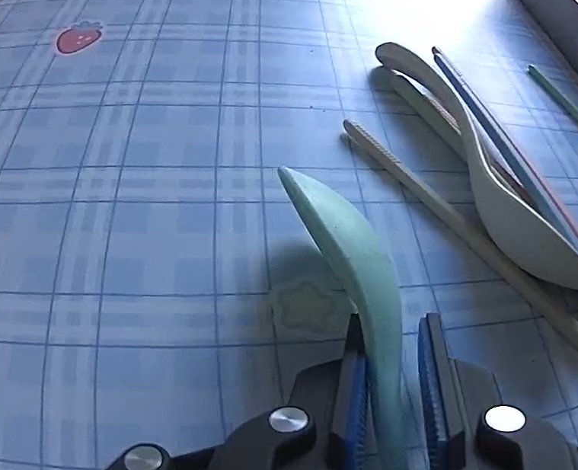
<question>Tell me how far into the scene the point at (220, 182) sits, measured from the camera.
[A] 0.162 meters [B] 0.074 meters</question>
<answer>A</answer>
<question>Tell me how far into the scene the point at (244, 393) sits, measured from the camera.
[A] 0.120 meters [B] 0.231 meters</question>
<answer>A</answer>
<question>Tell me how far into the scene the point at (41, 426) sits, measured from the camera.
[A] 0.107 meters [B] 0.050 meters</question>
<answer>A</answer>
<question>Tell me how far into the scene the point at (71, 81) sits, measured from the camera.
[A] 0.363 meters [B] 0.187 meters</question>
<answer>B</answer>
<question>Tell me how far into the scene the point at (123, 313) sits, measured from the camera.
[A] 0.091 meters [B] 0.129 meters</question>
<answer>B</answer>
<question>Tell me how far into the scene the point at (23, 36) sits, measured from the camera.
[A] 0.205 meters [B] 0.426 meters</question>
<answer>A</answer>
